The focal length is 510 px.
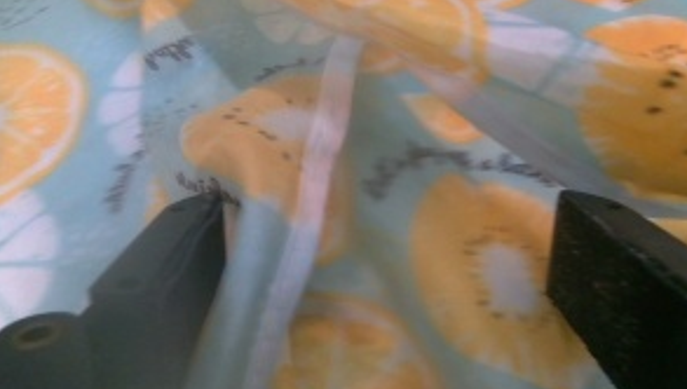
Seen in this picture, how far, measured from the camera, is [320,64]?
115 mm

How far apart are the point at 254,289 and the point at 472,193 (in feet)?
0.147

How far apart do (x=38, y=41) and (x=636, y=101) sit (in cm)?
14.8

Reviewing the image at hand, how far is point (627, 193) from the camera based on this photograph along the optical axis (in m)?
0.097

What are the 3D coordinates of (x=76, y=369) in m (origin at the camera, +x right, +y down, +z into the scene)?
(-0.030, 0.019, 0.056)

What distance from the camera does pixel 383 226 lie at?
0.315 feet

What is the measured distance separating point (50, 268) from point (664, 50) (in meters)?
0.158

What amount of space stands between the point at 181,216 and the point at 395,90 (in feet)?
0.174

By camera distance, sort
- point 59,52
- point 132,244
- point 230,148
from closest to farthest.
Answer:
point 132,244
point 230,148
point 59,52

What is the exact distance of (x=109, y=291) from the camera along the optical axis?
0.213ft

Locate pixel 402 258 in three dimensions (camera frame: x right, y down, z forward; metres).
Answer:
(0.011, 0.012, 0.093)

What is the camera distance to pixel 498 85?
0.327ft

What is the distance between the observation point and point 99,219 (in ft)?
0.331

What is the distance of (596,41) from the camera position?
141mm

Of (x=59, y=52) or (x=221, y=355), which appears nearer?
(x=221, y=355)

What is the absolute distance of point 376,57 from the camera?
0.115 m

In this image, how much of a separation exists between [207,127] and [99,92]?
45 mm

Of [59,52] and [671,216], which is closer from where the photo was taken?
[671,216]

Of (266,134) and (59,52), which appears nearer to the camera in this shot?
(266,134)

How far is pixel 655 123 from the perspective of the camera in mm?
91

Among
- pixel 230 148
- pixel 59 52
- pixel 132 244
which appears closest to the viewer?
pixel 132 244

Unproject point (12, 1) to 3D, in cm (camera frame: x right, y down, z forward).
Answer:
(-9.6, -5.6, 14.6)

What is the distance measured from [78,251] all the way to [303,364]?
0.159 ft
